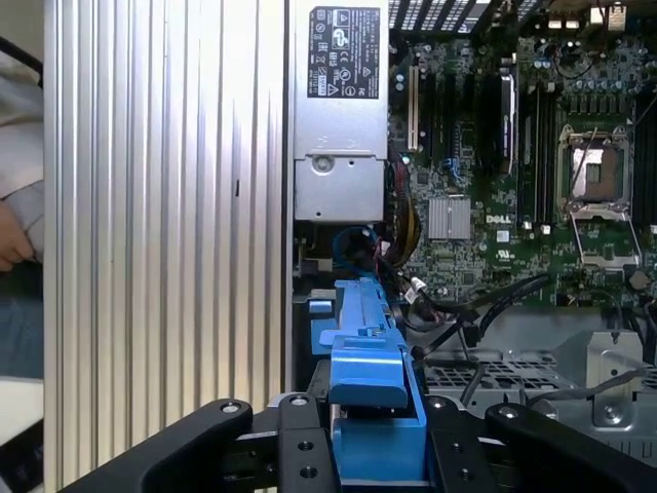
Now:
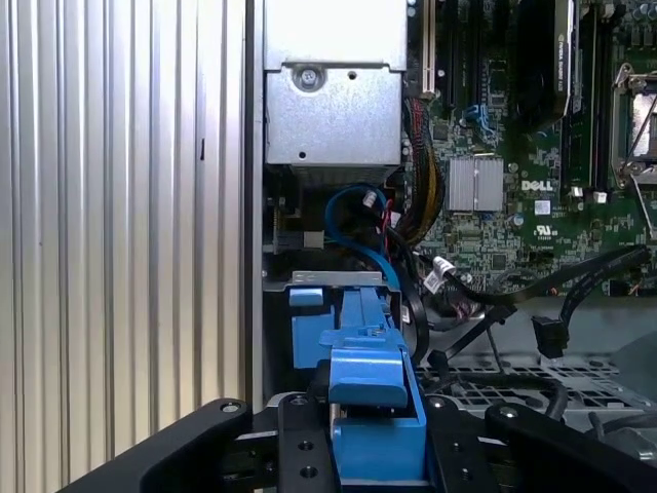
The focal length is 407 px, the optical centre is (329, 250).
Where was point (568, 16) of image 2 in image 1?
[510, 102]
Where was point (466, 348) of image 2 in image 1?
[442, 346]
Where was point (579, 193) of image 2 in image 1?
[529, 226]
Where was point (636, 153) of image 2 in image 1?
[576, 194]
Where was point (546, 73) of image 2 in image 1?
[496, 141]
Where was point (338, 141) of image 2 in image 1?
[342, 205]
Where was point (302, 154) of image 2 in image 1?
[318, 213]
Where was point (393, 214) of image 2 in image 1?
[384, 243]
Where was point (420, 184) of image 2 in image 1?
[402, 224]
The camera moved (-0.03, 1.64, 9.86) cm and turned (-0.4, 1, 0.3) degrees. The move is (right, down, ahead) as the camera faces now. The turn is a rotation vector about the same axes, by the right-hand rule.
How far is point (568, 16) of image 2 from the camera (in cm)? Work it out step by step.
In image 1: (510, 102)
Lens distortion: small
Without the rotation = (510, 102) rotated by (0.4, -1, -0.3) degrees = (501, 99)
Shift in y = 99 - 16 = 83 px
Pixels from centre = 99 - 250 = -151 px
Depth = (focal length * move down - pixels from centre * move ahead) / shift = (407 * 1.64 - (-151) * 9.86) / 83 = (667.48 - (-1488.86)) / 83 = 2156.34 / 83 = 26.0 cm
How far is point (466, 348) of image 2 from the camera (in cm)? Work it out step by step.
In image 1: (442, 346)
Lens distortion: small
Without the rotation = (442, 346) rotated by (0.4, -1, -0.3) degrees = (435, 342)
Shift in x = 435 - 466 = -31 px
Pixels from centre = 435 - 329 = 106 px
Depth = (focal length * move right - pixels from centre * move ahead) / shift = (407 * (-0.03) - 106 * 9.86) / (-31) = (-12.21 - 1045.16) / (-31) = -1057.37 / (-31) = 34.1 cm
